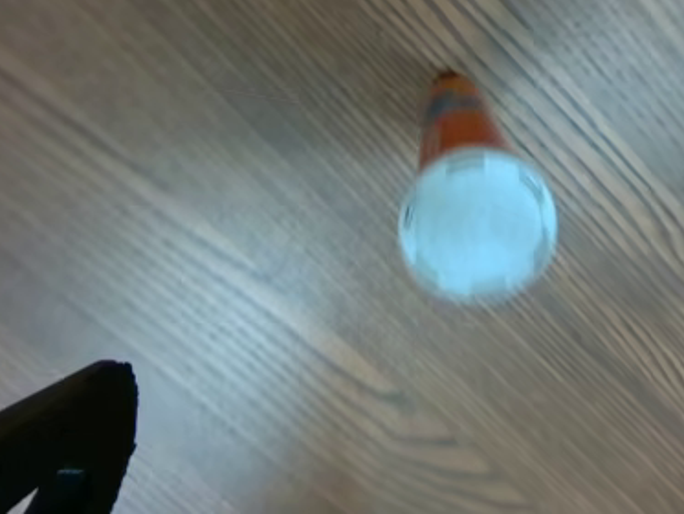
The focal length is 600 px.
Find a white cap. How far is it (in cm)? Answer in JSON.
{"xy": [479, 223], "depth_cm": 12.4}
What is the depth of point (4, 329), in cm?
29.4
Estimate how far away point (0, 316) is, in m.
0.292
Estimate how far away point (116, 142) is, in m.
0.263
